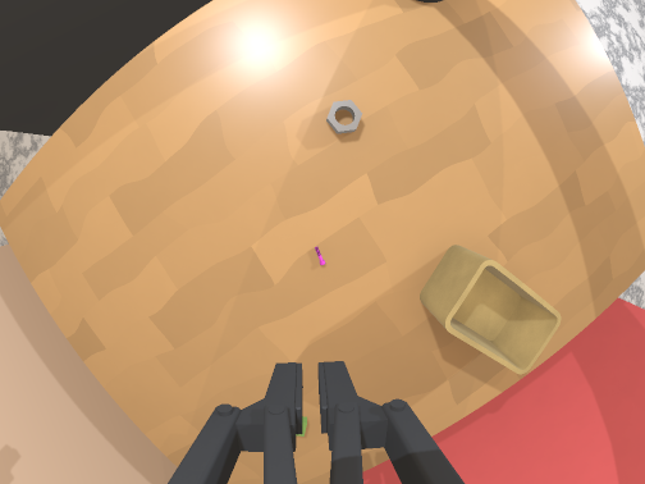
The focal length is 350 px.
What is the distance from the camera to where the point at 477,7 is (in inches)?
13.59

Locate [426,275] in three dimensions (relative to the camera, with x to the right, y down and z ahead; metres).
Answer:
(0.121, 0.038, 0.395)

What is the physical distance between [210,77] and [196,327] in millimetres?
289

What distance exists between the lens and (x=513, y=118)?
36.9 centimetres

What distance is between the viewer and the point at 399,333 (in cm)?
40.5

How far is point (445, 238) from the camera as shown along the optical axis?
1.275 feet

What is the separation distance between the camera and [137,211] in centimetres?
37.0

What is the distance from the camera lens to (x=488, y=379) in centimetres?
42.2

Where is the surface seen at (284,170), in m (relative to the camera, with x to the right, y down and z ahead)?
(-0.040, -0.076, 0.370)

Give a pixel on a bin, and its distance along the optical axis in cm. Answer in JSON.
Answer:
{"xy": [489, 309], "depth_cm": 40.2}

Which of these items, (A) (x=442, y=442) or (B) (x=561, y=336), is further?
(A) (x=442, y=442)

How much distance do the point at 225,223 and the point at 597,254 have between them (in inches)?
19.75

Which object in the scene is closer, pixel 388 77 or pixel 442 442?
pixel 388 77

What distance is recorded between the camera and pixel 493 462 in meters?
0.51

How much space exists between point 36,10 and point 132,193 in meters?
0.33

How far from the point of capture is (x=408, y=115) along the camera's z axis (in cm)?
36.6

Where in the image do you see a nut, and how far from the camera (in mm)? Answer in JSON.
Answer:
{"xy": [344, 106], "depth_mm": 349}

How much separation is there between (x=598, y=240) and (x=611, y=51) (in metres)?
1.58
